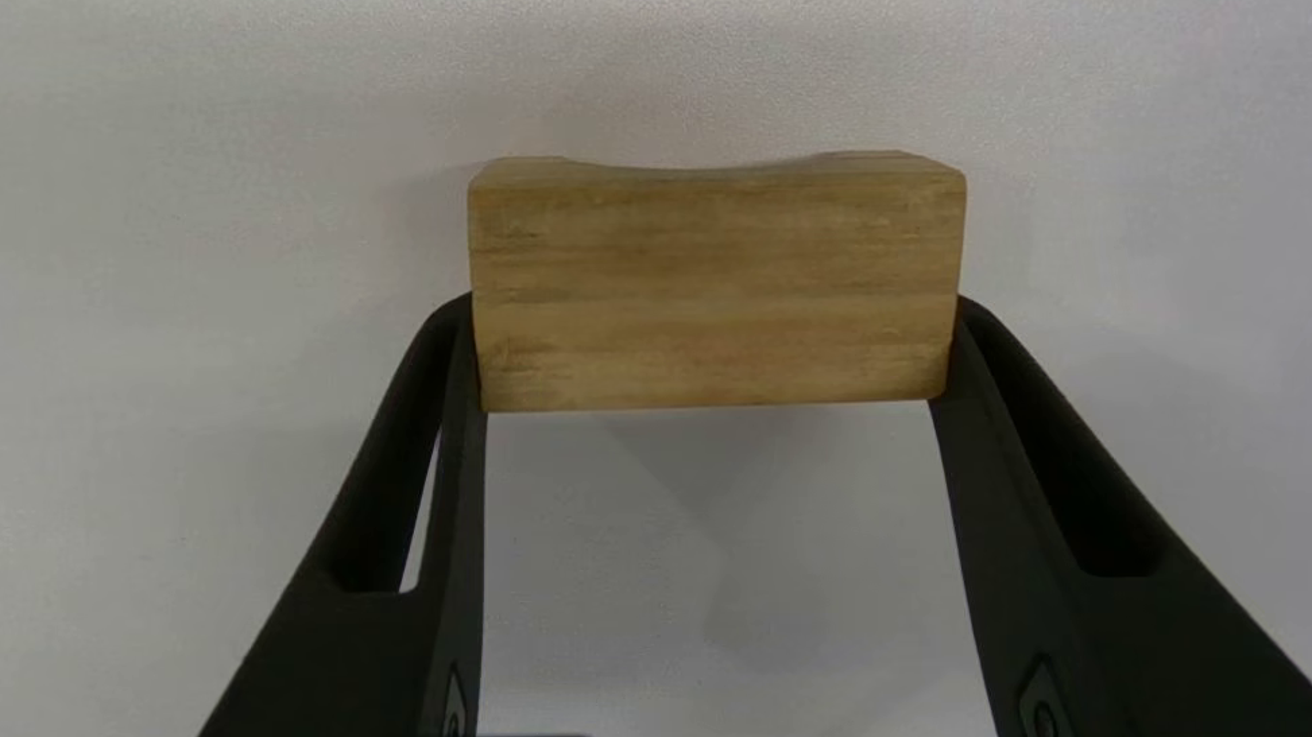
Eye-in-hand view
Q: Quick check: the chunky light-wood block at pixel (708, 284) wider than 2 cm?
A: yes
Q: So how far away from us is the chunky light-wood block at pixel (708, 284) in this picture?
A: 11.1 cm
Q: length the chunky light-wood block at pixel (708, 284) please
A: 6.2 cm
